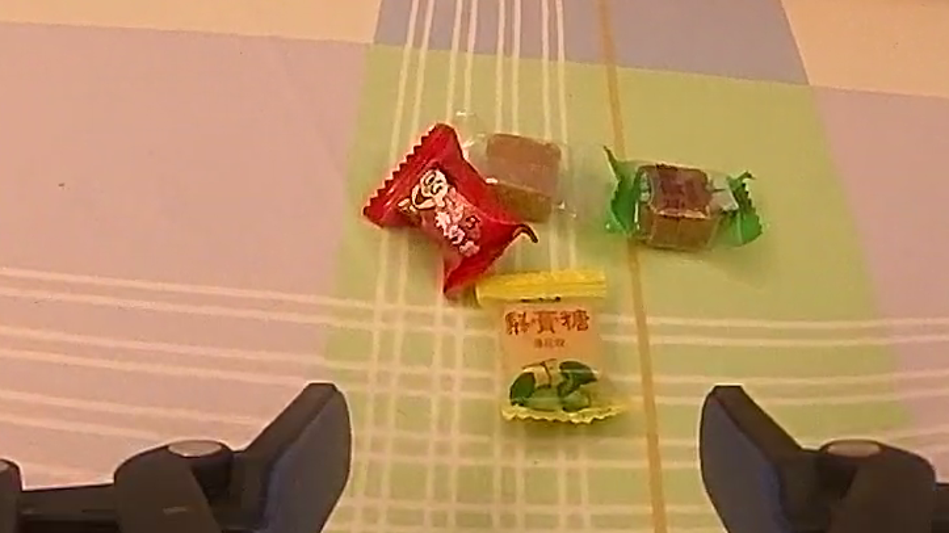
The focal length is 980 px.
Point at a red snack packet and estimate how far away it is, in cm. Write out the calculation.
Location: (435, 192)
Edges: (402, 163), (486, 272)
Size in the image = √((486 - 402)² + (272 - 163)²) = 138 px
True size ≈ 3.6 cm
Depth = focal length · true size / size in the image = 980 · 3.6 / 138 = 25.6 cm
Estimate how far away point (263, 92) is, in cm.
28.2
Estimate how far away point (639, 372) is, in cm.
23.5
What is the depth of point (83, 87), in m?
0.271
